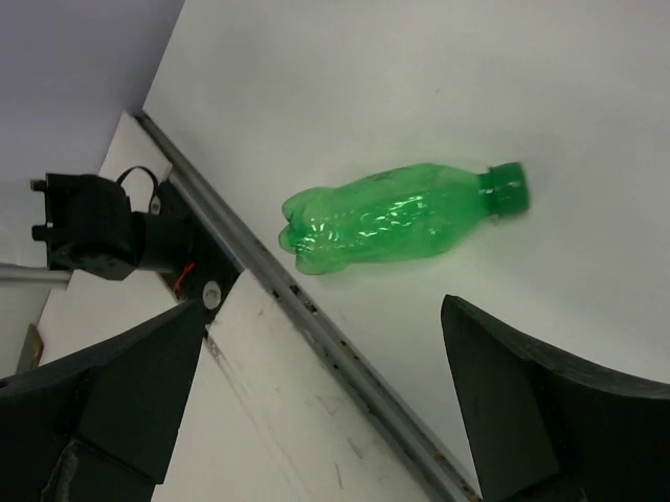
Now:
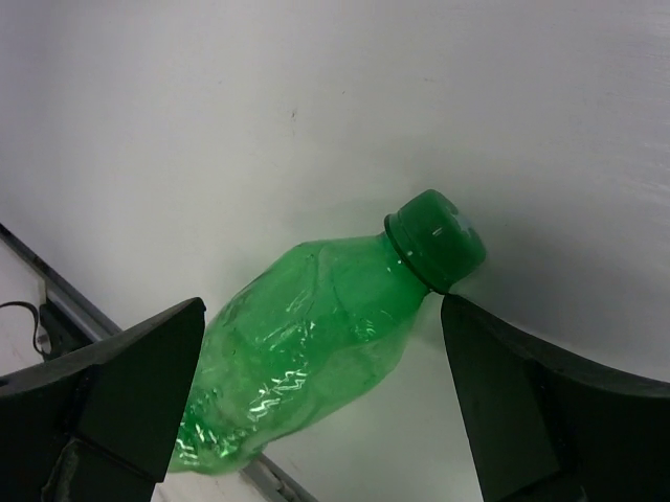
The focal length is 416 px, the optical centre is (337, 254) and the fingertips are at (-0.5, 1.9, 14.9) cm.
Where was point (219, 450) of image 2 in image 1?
[336, 243]
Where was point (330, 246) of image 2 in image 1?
[450, 169]
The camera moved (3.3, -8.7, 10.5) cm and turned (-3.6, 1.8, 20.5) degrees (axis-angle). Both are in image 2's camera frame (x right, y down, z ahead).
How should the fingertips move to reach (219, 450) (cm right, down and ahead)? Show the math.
Match in image 1: (336, 243)
Lens distortion: small
Without the rotation = (336, 243) rotated by (3.6, -1.8, -20.5) degrees = (315, 221)
Parallax in y = 221 − 450 = -229 px
Pixels from centre = 221 − 254 = -33 px
Depth = (focal length × move down − pixels from centre × move ahead) / parallax = (416 × (-8.7) − (-33) × 10.5) / (-229) = (-3619.2 − (-346.5)) / (-229) = -3272.7 / (-229) = 14.3 cm
Right of the camera = (x − centre x) × depth / focal length = (219 − 337) × 14.3 / 416 = -4.1 cm
Down from the camera = (y − centre y) × depth / focal length = (450 − 254) × 14.3 / 416 = 6.7 cm
Offset = (right, down, depth) − fingertips = (-4.1, 6.7, 14.3) − (-0.5, 1.9, 14.9) = (-3.6, 4.8, -0.6) cm
Would the fingertips close on that exact spot? no
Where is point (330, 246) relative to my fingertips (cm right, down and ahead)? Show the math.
Match in image 1: (450, 169)
Lens distortion: small
Without the rotation = (450, 169) rotated by (3.6, -1.8, -20.5) degrees = (396, 110)
Parallax in y = 110 − 246 = -136 px
Pixels from centre = 110 − 254 = -144 px
Depth = (focal length × move down − pixels from centre × move ahead) / parallax = (416 × (-8.7) − (-144) × 10.5) / (-136) = (-3619.2 − (-1512)) / (-136) = -2107.2 / (-136) = 15.5 cm
Right of the camera = (x − centre x) × depth / focal length = (330 − 337) × 15.5 / 416 = -0.3 cm
Down from the camera = (y − centre y) × depth / focal length = (246 − 254) × 15.5 / 416 = -0.3 cm
Offset = (right, down, depth) − fingertips = (-0.3, -0.3, 15.5) − (-0.5, 1.9, 14.9) = (0.2, -2.2, 0.6) cm
Would the fingertips close on that exact spot? no
